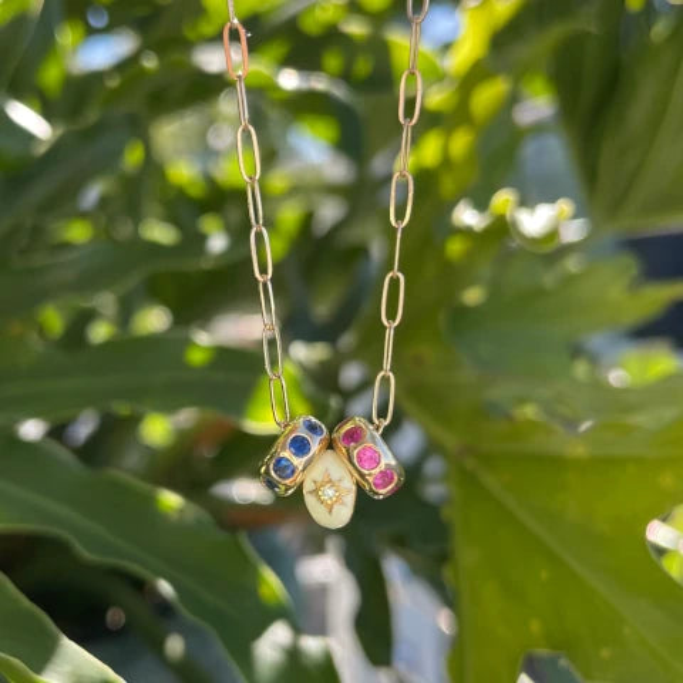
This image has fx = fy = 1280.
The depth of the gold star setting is 5 inches.
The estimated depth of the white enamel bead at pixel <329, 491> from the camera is 5 inches.
